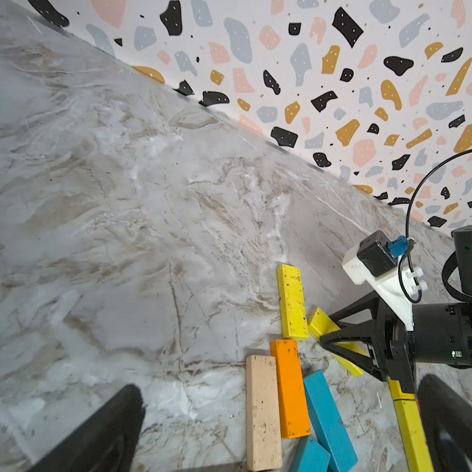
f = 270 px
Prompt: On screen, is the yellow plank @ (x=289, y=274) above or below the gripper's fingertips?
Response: above

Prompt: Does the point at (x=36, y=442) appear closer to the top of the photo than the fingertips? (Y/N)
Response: N

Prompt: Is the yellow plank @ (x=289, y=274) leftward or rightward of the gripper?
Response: right

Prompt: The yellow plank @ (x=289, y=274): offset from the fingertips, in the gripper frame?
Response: right by 2.5 cm, down by 10.2 cm, forward by 23.3 cm

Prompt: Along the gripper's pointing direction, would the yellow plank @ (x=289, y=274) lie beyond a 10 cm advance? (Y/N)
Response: Y

